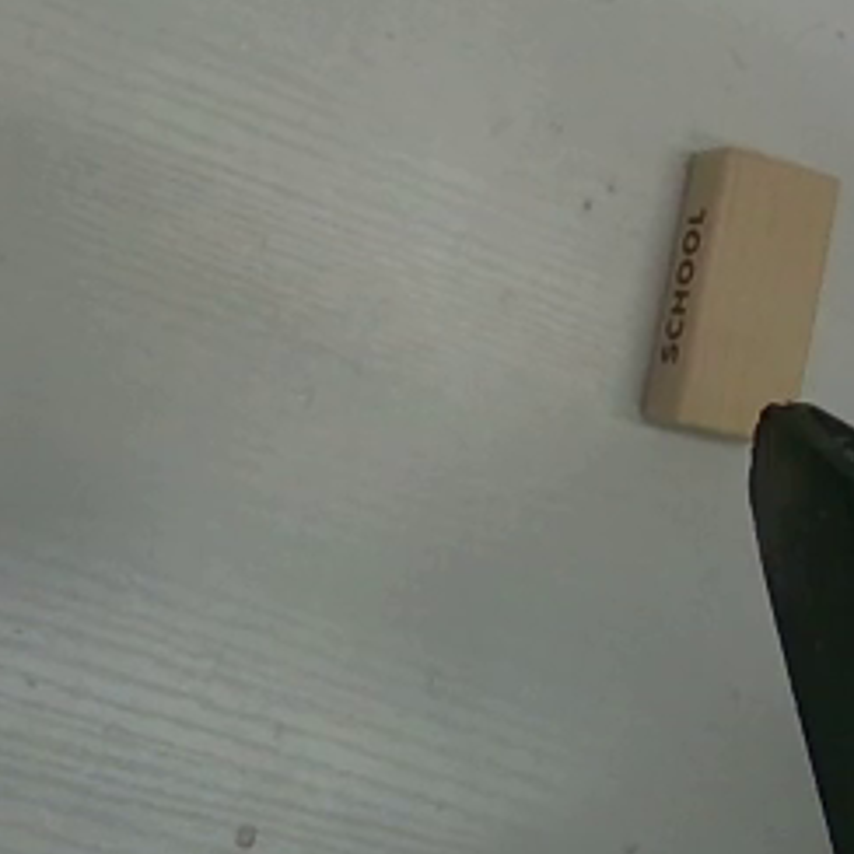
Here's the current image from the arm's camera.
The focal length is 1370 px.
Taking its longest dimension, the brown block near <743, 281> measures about 0.058 meters.
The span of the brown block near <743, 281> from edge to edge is 0.032 meters.
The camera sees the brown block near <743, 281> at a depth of 0.285 meters.
